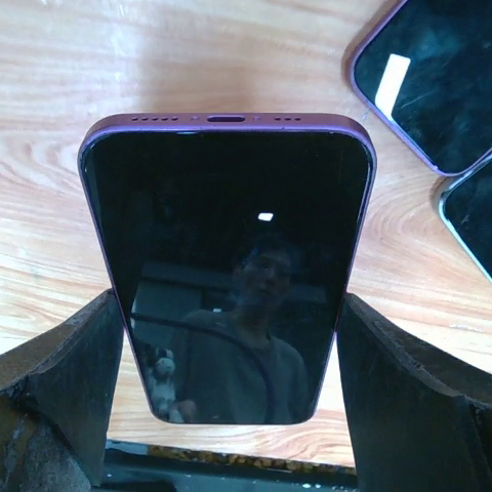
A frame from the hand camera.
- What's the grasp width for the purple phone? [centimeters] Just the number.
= 6.8
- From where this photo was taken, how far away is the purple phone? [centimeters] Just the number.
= 11.7
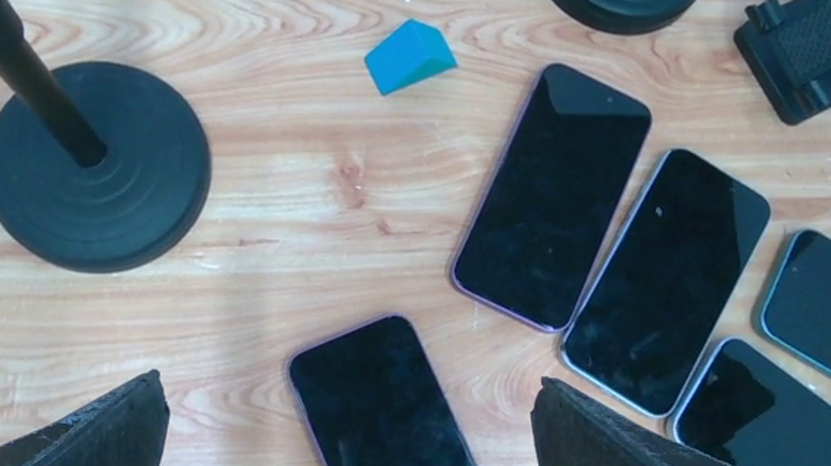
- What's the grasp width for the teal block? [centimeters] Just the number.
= 3.1
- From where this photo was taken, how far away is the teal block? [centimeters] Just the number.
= 34.5
